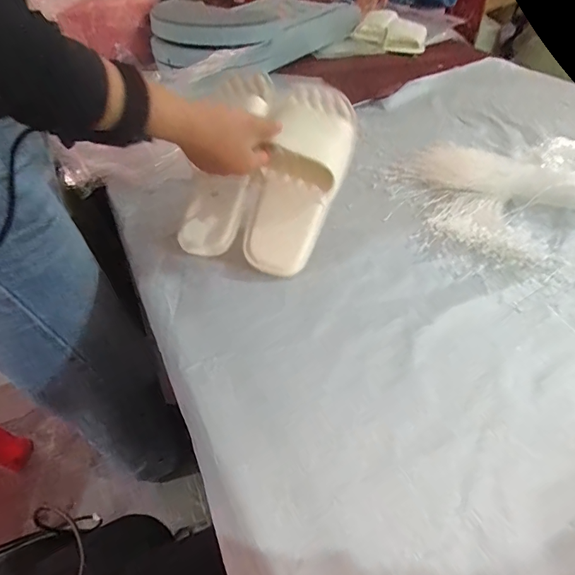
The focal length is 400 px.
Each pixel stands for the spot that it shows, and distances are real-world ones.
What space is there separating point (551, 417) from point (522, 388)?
30mm

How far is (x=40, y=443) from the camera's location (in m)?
1.002

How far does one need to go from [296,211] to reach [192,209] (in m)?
0.132

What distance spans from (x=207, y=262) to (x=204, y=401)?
170mm

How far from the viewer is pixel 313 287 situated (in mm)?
438

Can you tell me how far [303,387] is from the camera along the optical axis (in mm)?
357

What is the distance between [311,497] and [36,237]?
1.219 feet

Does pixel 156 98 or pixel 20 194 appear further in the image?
pixel 20 194

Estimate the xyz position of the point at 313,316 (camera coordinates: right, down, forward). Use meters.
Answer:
(0.027, 0.030, 0.411)

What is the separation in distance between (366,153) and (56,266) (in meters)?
0.477

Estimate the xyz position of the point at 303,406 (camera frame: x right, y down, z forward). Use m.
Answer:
(0.014, 0.104, 0.347)

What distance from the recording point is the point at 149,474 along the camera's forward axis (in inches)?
33.61

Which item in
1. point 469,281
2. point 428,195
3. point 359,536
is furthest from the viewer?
point 428,195

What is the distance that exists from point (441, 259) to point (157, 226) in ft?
1.198

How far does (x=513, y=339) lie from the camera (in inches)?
15.36

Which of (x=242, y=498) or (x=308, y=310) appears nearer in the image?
(x=242, y=498)

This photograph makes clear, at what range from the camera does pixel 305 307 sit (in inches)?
16.42

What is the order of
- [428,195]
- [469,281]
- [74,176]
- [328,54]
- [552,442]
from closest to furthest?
[552,442] < [469,281] < [428,195] < [74,176] < [328,54]

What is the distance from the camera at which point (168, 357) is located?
39.7cm

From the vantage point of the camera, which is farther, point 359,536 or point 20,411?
point 20,411

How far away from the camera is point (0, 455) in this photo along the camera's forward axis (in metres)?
0.856

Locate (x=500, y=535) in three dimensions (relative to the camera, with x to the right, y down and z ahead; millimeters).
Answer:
(148, 173, 276)

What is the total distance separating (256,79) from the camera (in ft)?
1.547
